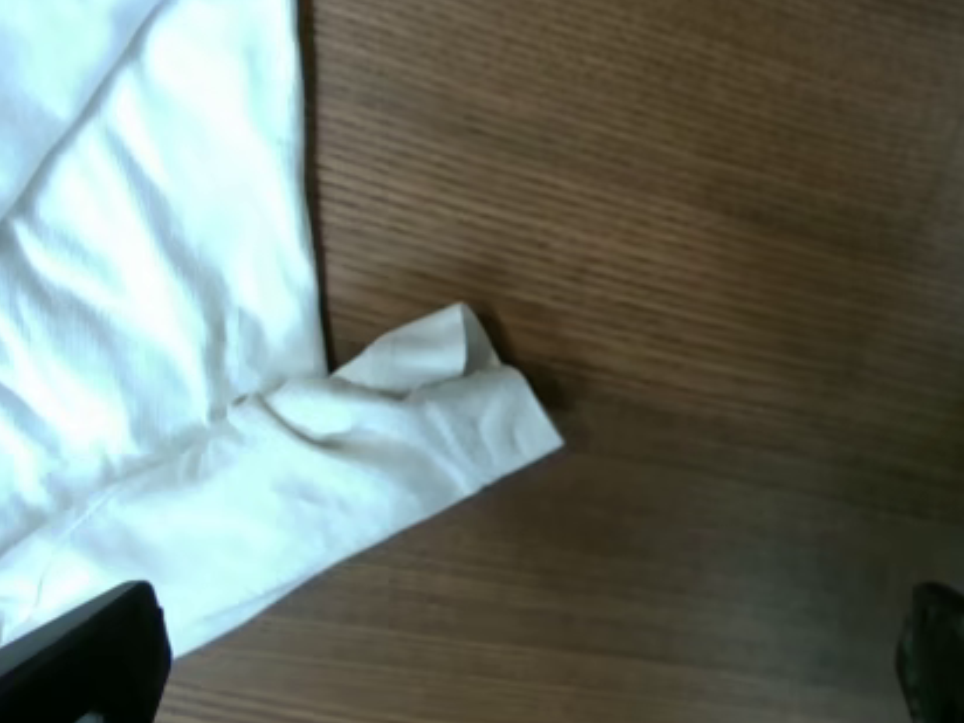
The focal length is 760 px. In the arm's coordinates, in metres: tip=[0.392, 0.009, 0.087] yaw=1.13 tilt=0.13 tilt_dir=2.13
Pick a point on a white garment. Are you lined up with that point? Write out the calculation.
White garment: pixel (52, 249)
Going straight down, the gripper lands at: (512, 379)
Offset right in the picture ≈ -0.102 m
Offset up in the picture ≈ 0.028 m
Picture right, in the arm's axes = (cos(yaw), sin(yaw)) = (cos(1.13), sin(1.13)) = (0.427, 0.904)
Picture up, in the arm's axes = (-sin(yaw), cos(yaw)) = (-0.904, 0.427)
Move = offset right · picture right + offset up · picture up = -0.102 · (0.427, 0.904) + 0.028 · (-0.904, 0.427) = (-0.069, -0.080) m
Target = tip + move = (0.392, 0.009) + (-0.069, -0.080) = (0.323, -0.071) m
Distance to move = √((-0.069)² + (-0.080)²) = 0.106 m
Lined up (within 0.02 m)? 0.106 ≥ 0.02, so no
